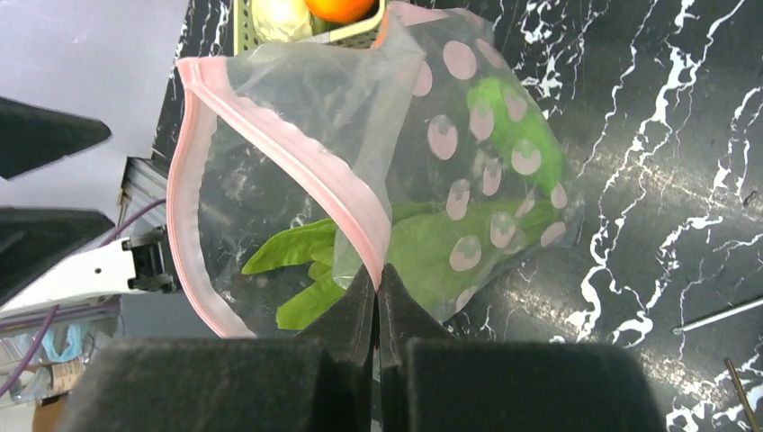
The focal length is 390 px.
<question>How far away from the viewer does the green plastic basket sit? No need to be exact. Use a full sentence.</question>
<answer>The z-distance from the camera to the green plastic basket is 395 mm.</answer>
